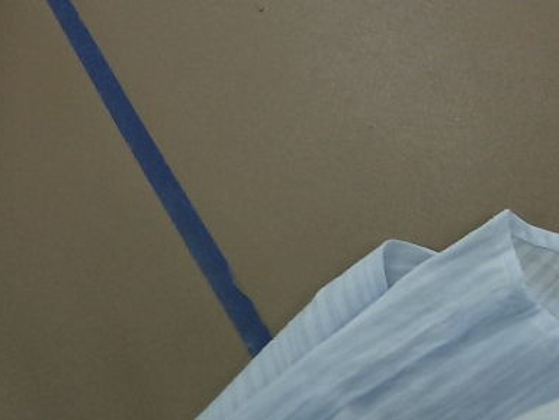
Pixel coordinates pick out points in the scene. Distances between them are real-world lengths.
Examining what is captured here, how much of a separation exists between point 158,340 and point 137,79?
0.385 ft

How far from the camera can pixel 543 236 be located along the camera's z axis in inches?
8.77

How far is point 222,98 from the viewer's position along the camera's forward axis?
0.925 ft

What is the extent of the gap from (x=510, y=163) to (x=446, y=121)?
0.029 metres

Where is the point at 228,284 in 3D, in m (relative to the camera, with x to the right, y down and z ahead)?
(-0.019, 0.027, 0.249)

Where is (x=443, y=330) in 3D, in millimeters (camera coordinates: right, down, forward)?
(54, 40, 218)

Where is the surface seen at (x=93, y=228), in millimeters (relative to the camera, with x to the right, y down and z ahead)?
(-74, 8, 273)

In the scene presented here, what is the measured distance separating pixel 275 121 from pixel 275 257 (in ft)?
0.191

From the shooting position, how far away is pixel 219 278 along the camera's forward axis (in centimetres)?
25.1

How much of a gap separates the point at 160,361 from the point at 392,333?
3.30 inches

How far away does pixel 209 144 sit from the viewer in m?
0.274

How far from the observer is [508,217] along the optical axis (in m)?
0.228

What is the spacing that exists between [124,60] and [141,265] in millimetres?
98

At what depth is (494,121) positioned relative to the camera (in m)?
0.245

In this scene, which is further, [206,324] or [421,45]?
[421,45]

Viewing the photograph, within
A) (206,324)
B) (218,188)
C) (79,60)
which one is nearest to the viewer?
(206,324)

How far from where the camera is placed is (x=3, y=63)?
1.051 ft

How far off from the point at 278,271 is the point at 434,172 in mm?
68

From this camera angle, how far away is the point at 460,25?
265 mm

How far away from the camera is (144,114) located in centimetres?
28.9

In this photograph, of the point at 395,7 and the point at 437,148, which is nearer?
the point at 437,148

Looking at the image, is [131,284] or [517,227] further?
[131,284]

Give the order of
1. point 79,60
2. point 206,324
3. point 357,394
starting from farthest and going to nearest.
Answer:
1. point 79,60
2. point 206,324
3. point 357,394
